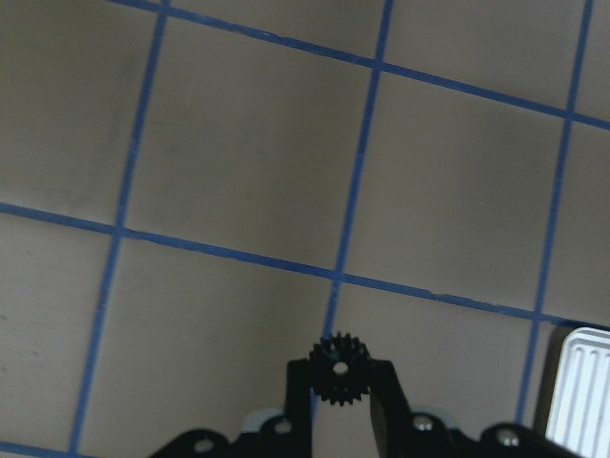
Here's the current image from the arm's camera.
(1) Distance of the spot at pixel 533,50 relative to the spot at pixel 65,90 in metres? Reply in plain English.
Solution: Between the spot at pixel 65,90 and the spot at pixel 533,50, the distance is 0.52m.
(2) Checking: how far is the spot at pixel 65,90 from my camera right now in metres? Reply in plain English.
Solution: From the viewpoint of this photo, the spot at pixel 65,90 is 0.46m away.
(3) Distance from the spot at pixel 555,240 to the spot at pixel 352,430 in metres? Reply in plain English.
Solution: A string stretched from the spot at pixel 352,430 to the spot at pixel 555,240 would measure 0.32m.
